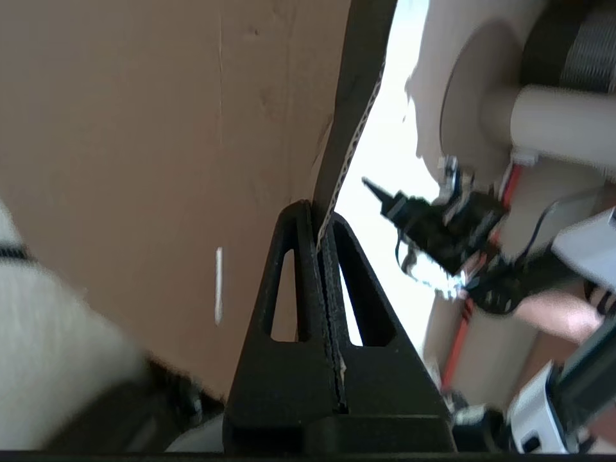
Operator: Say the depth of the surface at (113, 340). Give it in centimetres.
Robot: around 67.8 cm
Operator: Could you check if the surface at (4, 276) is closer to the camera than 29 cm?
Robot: no
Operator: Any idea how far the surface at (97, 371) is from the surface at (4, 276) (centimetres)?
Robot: around 23.4 cm
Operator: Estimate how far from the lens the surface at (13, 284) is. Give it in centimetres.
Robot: around 54.0 cm
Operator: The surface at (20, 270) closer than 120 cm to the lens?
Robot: yes
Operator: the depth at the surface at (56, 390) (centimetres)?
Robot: around 63.0 cm
